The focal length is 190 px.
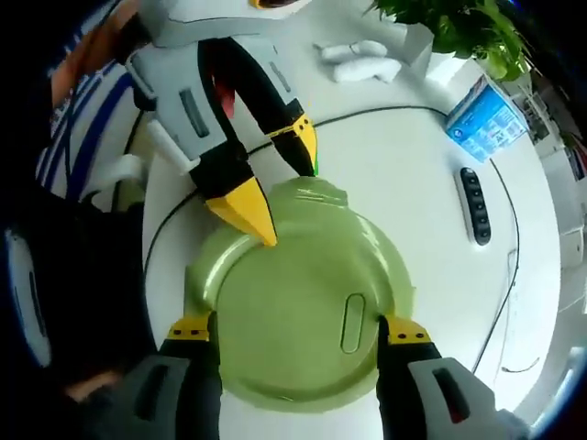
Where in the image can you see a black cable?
[404,107]

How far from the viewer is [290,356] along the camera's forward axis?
0.10m

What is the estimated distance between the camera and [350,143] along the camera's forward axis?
224mm

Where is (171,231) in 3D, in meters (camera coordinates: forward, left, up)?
(0.196, 0.158, -0.007)

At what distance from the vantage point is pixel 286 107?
10.9 cm

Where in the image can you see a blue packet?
[486, 117]

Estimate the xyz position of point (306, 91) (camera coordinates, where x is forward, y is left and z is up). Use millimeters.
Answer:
(243, -6, 203)

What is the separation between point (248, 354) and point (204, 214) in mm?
159

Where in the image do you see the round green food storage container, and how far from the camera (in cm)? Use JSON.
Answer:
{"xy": [298, 302], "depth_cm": 11.1}

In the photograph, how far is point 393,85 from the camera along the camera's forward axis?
0.843 feet

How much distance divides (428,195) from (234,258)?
0.772 ft

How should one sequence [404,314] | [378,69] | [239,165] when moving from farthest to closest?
[378,69], [404,314], [239,165]

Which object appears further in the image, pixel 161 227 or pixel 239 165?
pixel 161 227

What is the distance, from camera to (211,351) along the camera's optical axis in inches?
2.63

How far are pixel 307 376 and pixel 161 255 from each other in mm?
207

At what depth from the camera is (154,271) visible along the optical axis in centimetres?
18.5

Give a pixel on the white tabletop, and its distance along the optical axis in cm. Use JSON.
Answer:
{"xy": [413, 192], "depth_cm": 21.2}

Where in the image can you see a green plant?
[449,32]

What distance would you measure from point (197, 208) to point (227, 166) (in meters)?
0.15

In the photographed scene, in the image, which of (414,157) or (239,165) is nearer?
(239,165)

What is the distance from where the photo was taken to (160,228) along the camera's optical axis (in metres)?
0.20

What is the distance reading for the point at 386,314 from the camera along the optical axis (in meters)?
0.11

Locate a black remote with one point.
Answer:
[472,213]
